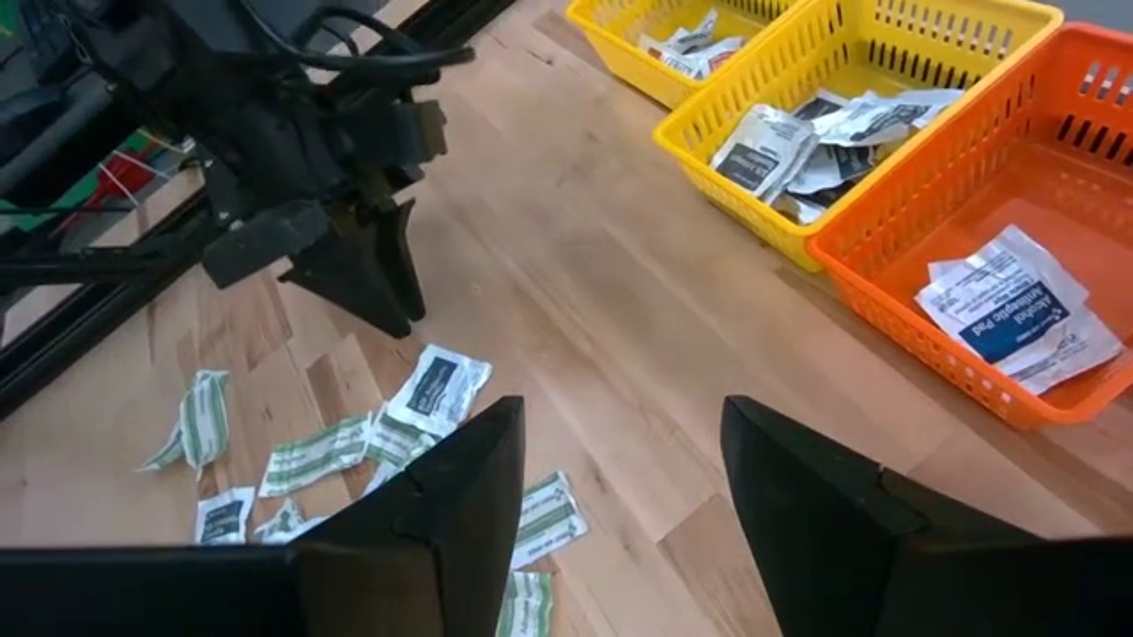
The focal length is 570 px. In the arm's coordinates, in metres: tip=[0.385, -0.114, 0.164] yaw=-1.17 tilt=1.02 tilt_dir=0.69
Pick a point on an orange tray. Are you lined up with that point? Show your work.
Orange tray: at (1024, 161)
Spot straight below the gripper: (775, 570)
Offset right in the image ≈ 0.151 m
Offset up in the image ≈ 0.174 m
Image right, in the arm's axes = (cos(yaw), sin(yaw)) = (cos(-1.17), sin(-1.17)) = (0.390, -0.921)
Image up, in the arm's axes = (-sin(yaw), cos(yaw)) = (0.921, 0.390)
Move = offset right * image right + offset up * image up = 0.151 * (0.390, -0.921) + 0.174 * (0.921, 0.390) = (0.219, -0.071) m
New position = tip + move = (0.385, -0.114) + (0.219, -0.071) = (0.604, -0.185) m
Length of the move = sqrt(0.219^2 + (-0.071)^2) = 0.230 m
Lined up (within 0.02 m)? 0.230 >= 0.02, so no
